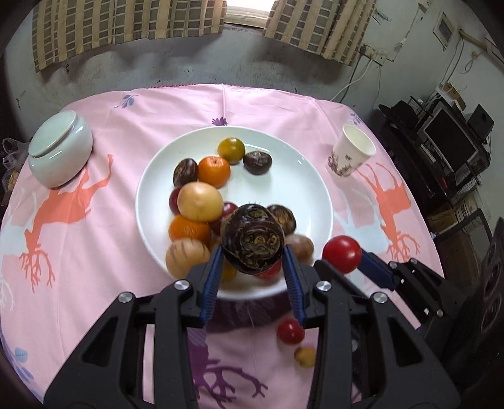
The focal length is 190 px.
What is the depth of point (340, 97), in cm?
93.3
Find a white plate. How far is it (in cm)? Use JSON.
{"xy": [293, 183], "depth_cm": 29.4}
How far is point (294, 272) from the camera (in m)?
0.090
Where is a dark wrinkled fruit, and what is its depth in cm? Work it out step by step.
Location: (252, 239)
Endpoints: (231, 214), (272, 265)
Size in the image = √((272 − 231)² + (265 − 214)²) = 65 px
Physical size ≈ 4.0 cm
Depth = focal length × physical size / size in the image = 190 × 4.0 / 65 = 11.7 cm
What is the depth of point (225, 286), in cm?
18.3
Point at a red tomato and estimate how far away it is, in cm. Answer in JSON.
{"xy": [342, 252], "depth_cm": 12.2}
